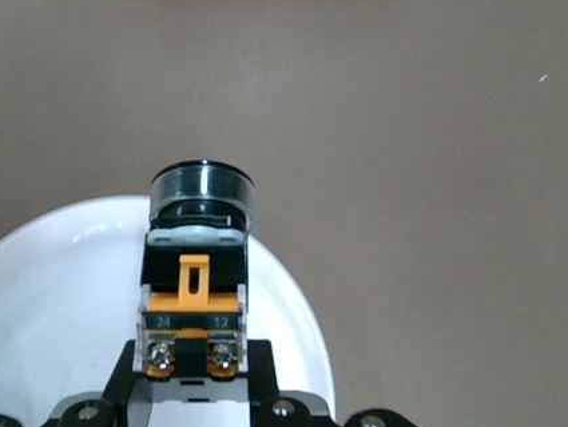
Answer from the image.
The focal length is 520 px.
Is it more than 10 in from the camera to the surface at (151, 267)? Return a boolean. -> False
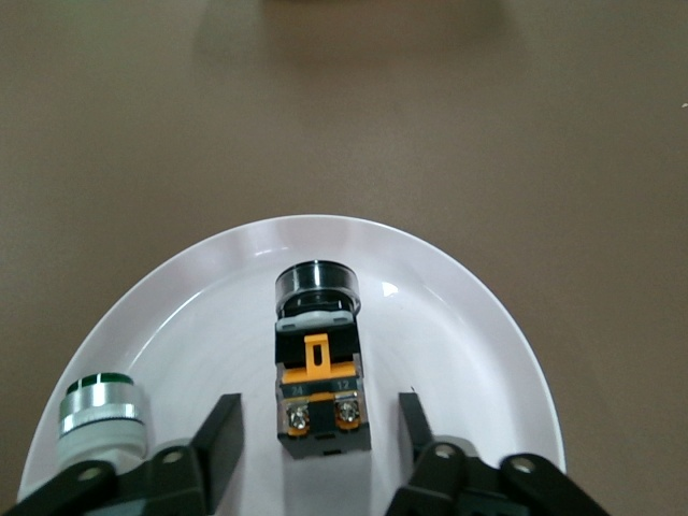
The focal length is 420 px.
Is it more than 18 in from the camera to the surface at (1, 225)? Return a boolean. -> False
